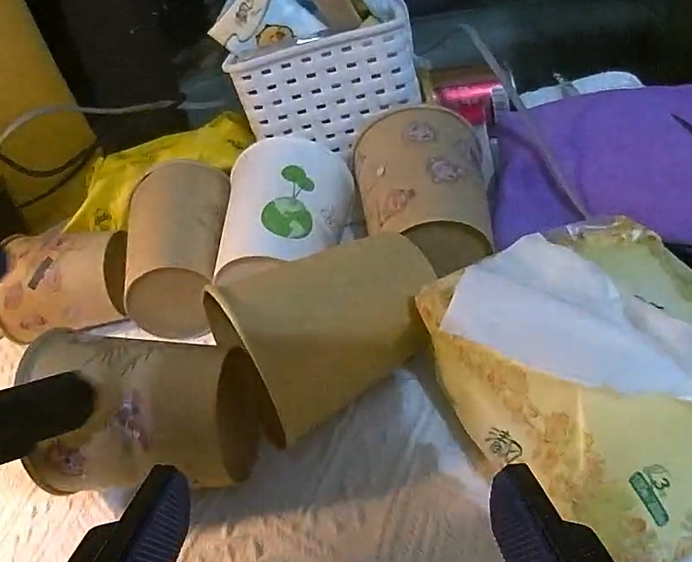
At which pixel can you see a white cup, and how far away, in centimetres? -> (287, 208), 24.6 cm
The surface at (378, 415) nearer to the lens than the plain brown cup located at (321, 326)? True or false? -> False.
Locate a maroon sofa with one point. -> I can't tell, because I don't see any maroon sofa.
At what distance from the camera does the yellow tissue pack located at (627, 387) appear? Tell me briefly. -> It's 11.9 cm away.
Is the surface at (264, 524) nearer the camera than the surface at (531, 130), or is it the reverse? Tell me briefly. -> Going with the surface at (264, 524).
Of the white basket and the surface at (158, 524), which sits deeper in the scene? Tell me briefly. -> Looks like the white basket.
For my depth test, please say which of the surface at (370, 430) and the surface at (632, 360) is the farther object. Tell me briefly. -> The surface at (370, 430), by depth.
